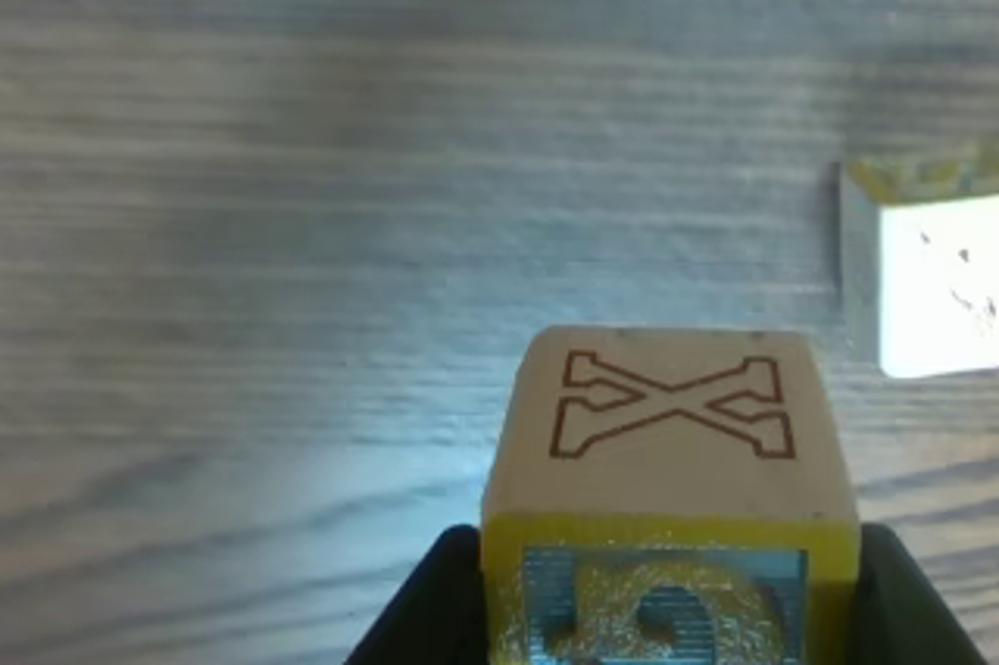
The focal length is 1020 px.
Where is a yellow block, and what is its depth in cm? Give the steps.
Location: (669, 532)
Opposite edges: (482, 553), (856, 560)
Apparent size = sqrt((856 - 482)^2 + (560 - 553)^2) = 374 px
Real size: about 3.0 cm
Distance from the camera = focal length * real size / apparent size = 1020 * 3.0 / 374 = 8.2 cm
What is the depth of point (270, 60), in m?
0.174
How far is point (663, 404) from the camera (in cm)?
9.3
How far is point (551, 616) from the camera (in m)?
0.083
